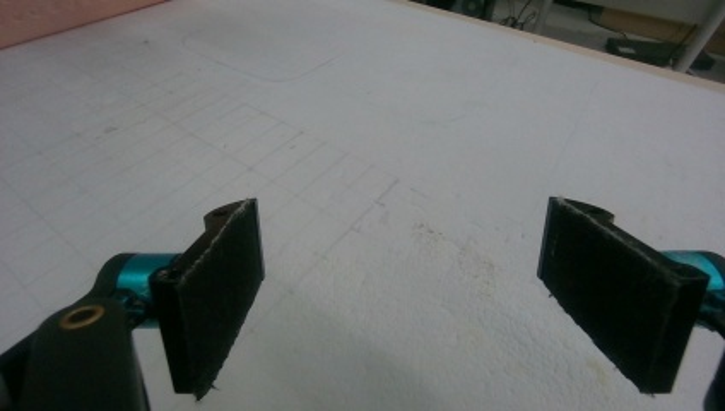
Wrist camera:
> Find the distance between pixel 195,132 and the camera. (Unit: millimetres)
253 mm.
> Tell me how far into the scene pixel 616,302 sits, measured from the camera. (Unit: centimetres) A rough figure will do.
7 cm.
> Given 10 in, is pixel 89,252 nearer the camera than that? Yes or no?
Yes.
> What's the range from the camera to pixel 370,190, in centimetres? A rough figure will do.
22 cm.
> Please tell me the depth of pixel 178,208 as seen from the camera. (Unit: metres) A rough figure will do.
0.20 m.
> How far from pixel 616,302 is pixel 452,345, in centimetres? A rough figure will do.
9 cm.
